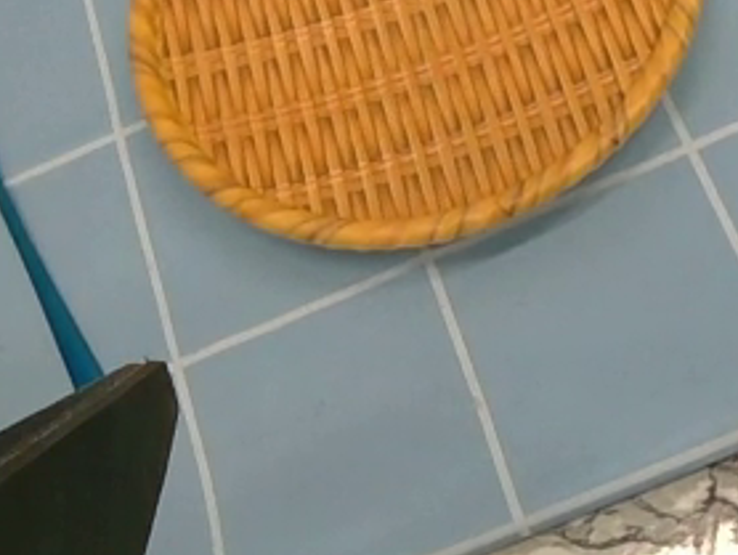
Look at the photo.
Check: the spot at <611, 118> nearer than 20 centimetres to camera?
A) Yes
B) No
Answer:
B
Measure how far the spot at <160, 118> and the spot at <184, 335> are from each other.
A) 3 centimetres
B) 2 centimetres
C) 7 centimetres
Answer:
C
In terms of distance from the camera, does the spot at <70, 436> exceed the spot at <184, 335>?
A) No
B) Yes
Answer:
A
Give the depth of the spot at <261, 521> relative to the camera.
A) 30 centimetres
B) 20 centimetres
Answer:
A
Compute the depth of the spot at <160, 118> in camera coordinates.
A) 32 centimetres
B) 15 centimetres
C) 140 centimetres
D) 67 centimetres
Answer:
A
